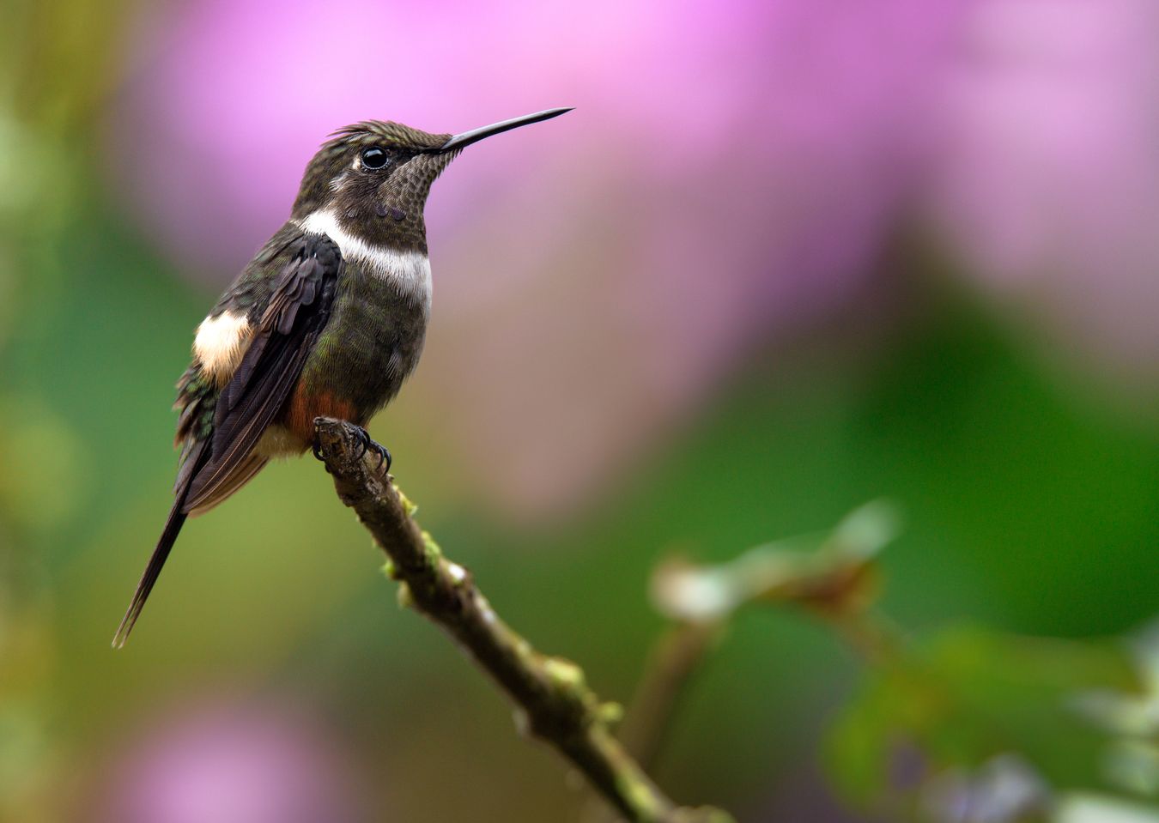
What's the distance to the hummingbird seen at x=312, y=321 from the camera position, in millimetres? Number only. 180
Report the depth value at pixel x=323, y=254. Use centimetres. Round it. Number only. 18
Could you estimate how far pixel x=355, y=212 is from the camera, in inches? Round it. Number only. 8
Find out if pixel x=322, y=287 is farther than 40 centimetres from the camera no
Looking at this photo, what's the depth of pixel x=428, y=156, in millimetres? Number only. 191
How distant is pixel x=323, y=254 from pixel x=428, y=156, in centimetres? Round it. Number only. 2
